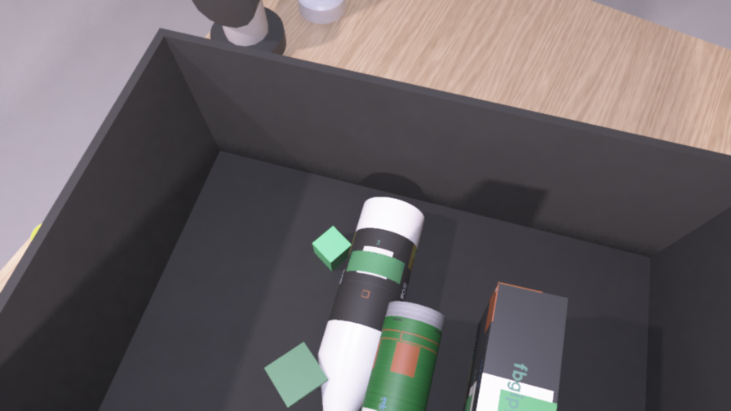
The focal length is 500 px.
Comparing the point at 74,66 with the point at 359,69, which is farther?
the point at 74,66

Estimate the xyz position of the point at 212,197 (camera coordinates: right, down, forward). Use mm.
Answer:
(-203, -10, 662)

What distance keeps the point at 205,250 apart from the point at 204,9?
0.319m

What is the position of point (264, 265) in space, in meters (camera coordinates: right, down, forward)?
(-0.126, 0.075, 0.623)

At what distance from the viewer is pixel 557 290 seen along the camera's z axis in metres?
0.612

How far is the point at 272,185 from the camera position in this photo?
26.40 inches

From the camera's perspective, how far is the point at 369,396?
468 mm

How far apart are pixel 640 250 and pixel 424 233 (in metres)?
0.267

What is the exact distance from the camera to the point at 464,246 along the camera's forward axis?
635 mm

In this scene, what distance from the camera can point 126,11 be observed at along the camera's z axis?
1660mm

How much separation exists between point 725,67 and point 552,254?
0.442 metres

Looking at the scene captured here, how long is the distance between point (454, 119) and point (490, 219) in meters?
0.206

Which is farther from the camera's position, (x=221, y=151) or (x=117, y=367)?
(x=221, y=151)

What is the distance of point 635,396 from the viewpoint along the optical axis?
560mm

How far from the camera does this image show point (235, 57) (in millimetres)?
496

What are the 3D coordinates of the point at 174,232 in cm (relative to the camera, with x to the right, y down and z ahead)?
(-23.7, 3.4, 62.3)

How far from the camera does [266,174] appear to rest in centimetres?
67.7

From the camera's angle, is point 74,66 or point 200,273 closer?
point 200,273

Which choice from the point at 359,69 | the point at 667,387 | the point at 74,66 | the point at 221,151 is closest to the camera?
the point at 667,387

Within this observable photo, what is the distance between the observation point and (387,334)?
488mm

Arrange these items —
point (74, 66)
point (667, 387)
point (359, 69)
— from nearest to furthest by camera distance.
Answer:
point (667, 387) → point (359, 69) → point (74, 66)

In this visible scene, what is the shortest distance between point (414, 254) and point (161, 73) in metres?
0.333

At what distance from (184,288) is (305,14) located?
45.9cm
